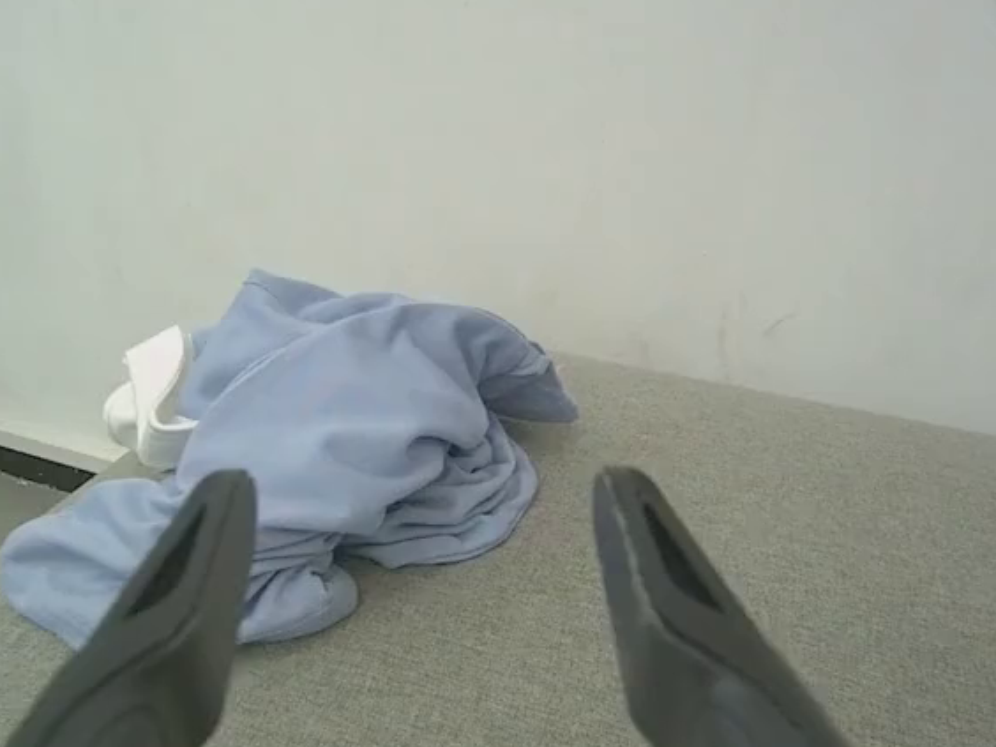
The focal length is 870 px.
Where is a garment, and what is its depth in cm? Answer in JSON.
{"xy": [357, 452], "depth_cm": 32.2}
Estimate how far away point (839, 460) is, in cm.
43.4
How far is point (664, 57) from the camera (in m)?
0.596
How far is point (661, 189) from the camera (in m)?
0.638
